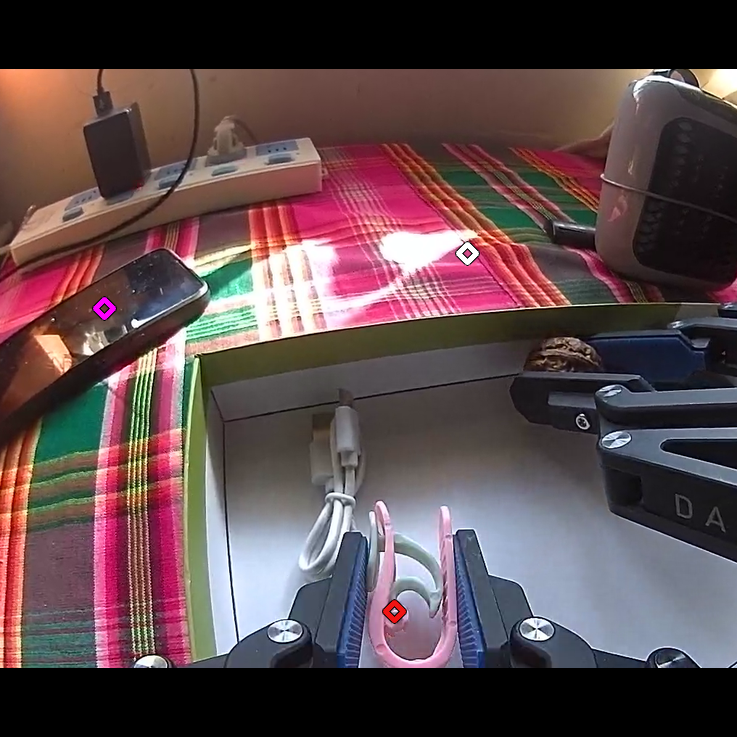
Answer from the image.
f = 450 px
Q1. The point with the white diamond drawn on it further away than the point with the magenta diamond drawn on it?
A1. Yes.

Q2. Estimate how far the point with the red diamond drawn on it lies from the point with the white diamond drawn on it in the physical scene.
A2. About 0.206 meters.

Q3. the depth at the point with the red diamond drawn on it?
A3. About 0.097 meters.

